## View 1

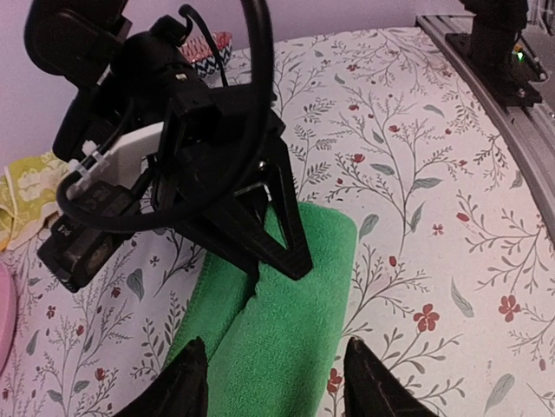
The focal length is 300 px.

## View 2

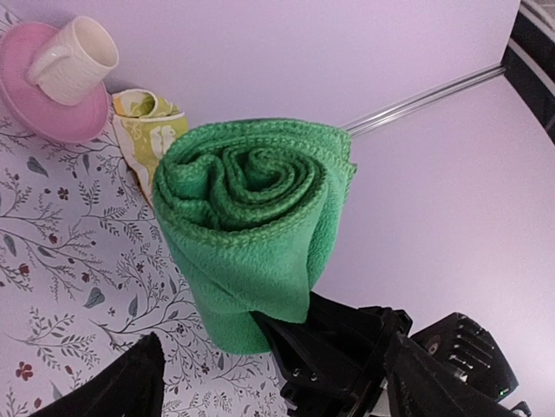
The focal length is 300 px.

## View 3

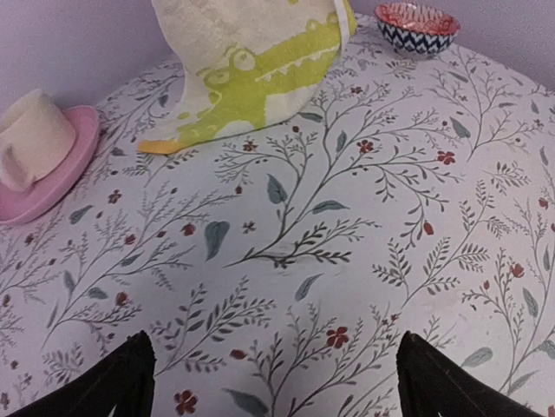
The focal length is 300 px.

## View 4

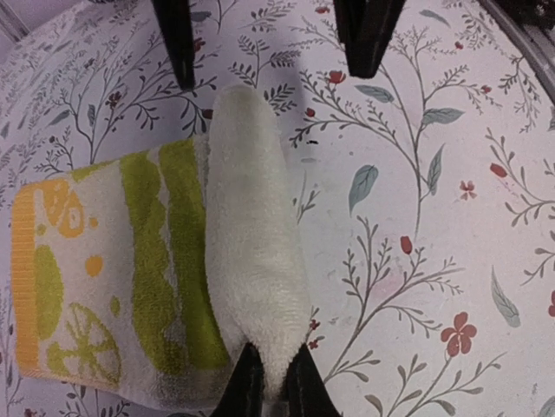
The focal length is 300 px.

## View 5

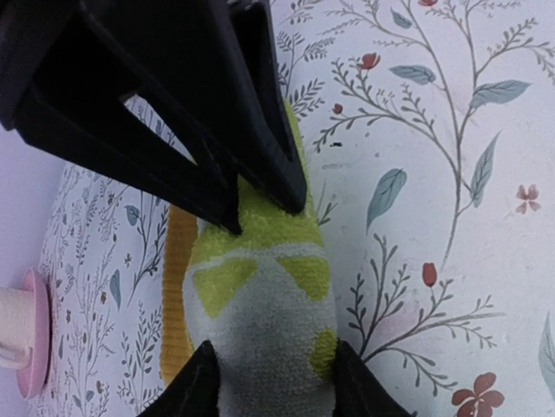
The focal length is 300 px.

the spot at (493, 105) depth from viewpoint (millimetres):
92
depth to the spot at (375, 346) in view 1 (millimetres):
165
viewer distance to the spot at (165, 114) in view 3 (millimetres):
331
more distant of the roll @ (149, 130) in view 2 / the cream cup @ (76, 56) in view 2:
roll
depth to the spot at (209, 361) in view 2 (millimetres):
411
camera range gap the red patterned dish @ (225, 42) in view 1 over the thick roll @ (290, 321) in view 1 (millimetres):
281
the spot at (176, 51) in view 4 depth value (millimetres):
73
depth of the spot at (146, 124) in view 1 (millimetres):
165
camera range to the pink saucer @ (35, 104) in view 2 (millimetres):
263
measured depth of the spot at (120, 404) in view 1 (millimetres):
172
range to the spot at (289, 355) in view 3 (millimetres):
163
